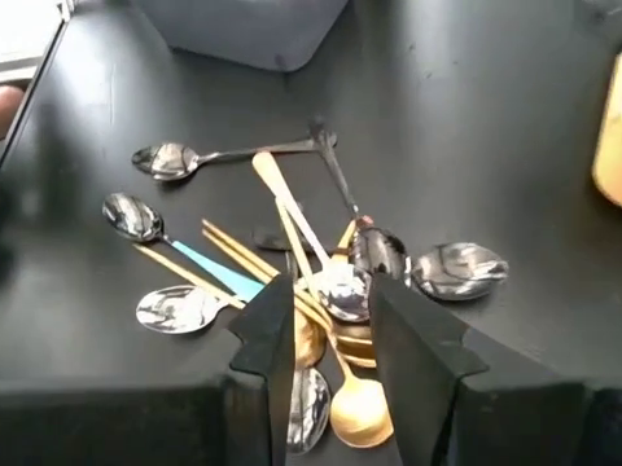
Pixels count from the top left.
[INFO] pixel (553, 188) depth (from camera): 307 millimetres
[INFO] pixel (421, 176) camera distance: 331 millimetres
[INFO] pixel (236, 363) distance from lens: 63 millimetres
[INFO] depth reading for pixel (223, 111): 403 millimetres
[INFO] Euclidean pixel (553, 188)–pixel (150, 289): 314 millimetres
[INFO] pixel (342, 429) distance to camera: 247 millimetres
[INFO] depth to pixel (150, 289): 332 millimetres
